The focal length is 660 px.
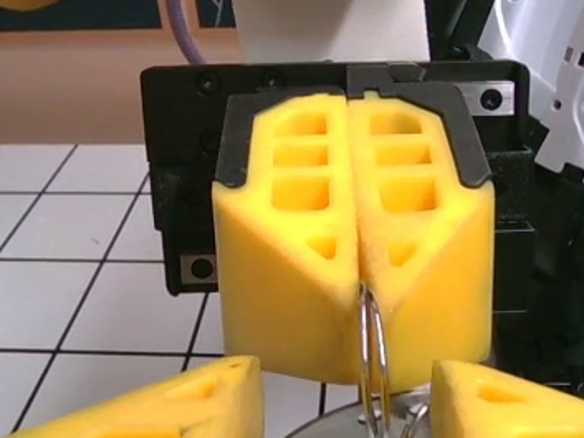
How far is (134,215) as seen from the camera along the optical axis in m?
0.63

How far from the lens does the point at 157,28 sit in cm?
72.2

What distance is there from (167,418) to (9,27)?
0.77 metres

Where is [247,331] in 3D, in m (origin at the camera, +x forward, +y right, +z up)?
(0.114, -0.007, -0.019)

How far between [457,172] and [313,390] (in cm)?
36.2

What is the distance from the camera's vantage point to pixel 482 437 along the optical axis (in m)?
0.07

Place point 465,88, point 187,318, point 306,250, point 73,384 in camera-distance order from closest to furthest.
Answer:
point 306,250, point 465,88, point 73,384, point 187,318

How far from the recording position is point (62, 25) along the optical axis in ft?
2.41

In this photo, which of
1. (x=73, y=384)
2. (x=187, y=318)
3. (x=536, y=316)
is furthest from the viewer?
(x=187, y=318)

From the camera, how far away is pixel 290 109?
0.453 feet

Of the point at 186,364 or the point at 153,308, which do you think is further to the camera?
the point at 153,308

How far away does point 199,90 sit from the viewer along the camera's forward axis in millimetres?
161

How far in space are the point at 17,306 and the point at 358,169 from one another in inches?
19.35

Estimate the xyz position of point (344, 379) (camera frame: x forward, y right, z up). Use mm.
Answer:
(100, 8, -24)

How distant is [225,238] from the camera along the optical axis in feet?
0.37

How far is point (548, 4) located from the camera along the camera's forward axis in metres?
0.28

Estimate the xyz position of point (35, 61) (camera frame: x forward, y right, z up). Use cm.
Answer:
(76.6, -29.8, 18.4)

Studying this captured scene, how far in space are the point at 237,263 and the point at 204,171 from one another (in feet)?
0.20

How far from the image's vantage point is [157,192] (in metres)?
0.17

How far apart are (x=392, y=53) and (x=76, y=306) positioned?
43.3 cm

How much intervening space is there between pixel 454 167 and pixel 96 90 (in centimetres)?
72.0

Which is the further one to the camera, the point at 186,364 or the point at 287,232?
the point at 186,364

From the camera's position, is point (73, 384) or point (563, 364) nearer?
point (563, 364)
